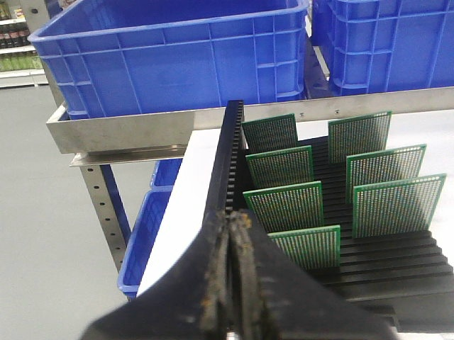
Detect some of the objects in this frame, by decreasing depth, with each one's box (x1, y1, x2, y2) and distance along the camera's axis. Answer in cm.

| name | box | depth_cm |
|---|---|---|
| blue plastic crate | [117, 191, 171, 298] | 91.8 |
| blue plastic crate | [29, 0, 308, 119] | 54.1 |
| blue plastic crate | [312, 0, 454, 95] | 52.3 |
| green circuit board | [242, 114, 298, 154] | 40.2 |
| green circuit board | [328, 111, 392, 164] | 36.9 |
| green circuit board | [246, 146, 314, 188] | 33.8 |
| green circuit board | [345, 144, 426, 203] | 29.7 |
| green circuit board | [243, 181, 324, 233] | 29.2 |
| green circuit board | [353, 174, 446, 237] | 26.9 |
| green circuit board | [268, 225, 340, 269] | 25.3 |

